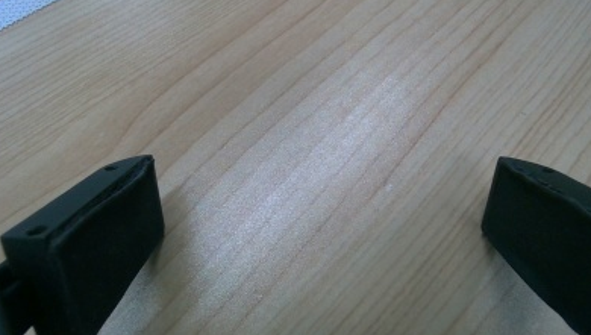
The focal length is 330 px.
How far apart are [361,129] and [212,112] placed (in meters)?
0.051

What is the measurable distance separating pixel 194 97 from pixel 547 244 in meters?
0.109

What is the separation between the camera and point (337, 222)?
9.9cm

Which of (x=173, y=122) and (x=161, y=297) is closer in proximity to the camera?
(x=161, y=297)

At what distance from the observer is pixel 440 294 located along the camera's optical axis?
90 millimetres

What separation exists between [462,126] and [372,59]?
0.040 metres

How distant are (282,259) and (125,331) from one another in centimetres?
4.6

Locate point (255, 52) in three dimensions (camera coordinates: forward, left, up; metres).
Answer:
(0.124, 0.015, 0.043)

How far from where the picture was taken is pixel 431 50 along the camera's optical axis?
124mm

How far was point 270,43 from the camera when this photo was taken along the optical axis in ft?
0.413

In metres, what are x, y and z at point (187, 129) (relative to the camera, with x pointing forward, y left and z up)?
(0.111, 0.036, 0.013)

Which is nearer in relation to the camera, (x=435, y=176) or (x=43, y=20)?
(x=435, y=176)

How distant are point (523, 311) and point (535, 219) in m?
0.036

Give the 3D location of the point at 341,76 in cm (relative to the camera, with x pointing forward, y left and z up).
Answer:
(12.0, -1.7, 3.3)

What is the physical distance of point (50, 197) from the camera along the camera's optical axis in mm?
102

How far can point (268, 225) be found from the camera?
9.9 centimetres

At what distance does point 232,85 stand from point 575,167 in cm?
11.8

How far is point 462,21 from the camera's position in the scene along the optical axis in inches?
5.12

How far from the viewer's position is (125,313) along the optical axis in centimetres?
8.9

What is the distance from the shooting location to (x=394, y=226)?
9.8 centimetres

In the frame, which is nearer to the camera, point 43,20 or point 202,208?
point 202,208
